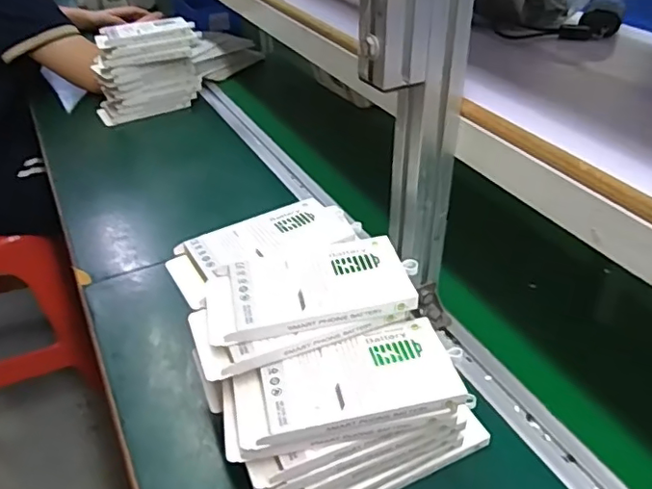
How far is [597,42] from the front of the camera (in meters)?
0.60

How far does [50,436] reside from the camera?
137.0cm

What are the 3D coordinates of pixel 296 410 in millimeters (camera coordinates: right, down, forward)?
(-20, 109, 370)

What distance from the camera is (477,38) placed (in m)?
0.57

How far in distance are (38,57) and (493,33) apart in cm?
81.3

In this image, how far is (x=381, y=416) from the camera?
1.212 ft

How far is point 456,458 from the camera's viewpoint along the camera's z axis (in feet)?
1.49

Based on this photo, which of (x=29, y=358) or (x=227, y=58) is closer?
(x=227, y=58)

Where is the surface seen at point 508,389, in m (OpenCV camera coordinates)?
(0.169, 0.135, 0.526)

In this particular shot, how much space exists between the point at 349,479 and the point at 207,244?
0.739ft

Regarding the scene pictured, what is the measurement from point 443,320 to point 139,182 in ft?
2.13

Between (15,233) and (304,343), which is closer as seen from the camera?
(304,343)

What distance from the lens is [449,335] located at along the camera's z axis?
0.57 meters

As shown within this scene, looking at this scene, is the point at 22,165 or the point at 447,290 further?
the point at 22,165

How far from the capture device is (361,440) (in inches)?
15.15

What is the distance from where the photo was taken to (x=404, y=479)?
1.433 ft

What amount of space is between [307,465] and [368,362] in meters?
0.08

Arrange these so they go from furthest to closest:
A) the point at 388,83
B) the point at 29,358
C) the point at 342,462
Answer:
the point at 29,358
the point at 388,83
the point at 342,462

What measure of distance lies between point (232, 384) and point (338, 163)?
1.01 meters

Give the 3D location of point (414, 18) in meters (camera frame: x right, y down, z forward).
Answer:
(0.065, -0.166, 0.414)

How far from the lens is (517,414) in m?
0.50

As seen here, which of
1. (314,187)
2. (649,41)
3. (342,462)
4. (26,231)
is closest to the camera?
(342,462)

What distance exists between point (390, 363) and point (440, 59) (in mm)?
237
